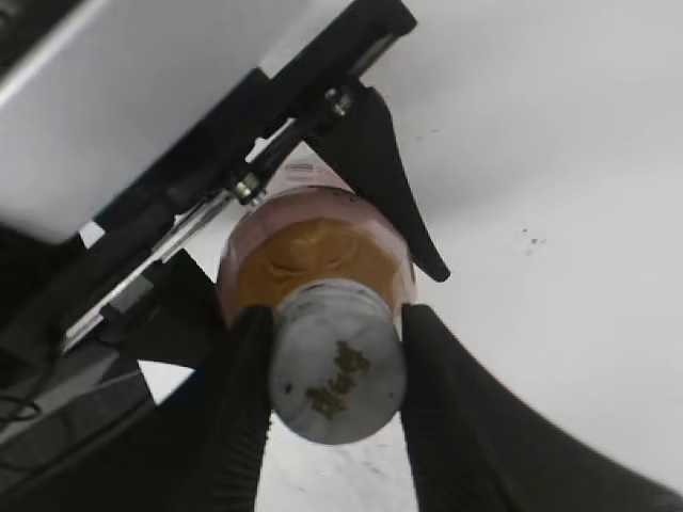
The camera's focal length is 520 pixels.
The image puts the point at (x=646, y=396) at a depth of 364 millimeters.
Comparing the point at (x=347, y=396) and the point at (x=593, y=75), the more distant object is the point at (x=593, y=75).
The real-world distance between the point at (x=347, y=396) and the point at (x=646, y=396) is approximately 344 millimeters.
As the crow flies, the point at (x=511, y=63) to the point at (x=593, y=75) is 52 millimeters.
From the lens, the point at (x=511, y=63) is about 313 millimeters away.
The estimated distance from the point at (x=562, y=338) to the point at (x=443, y=190) is 131 millimeters.
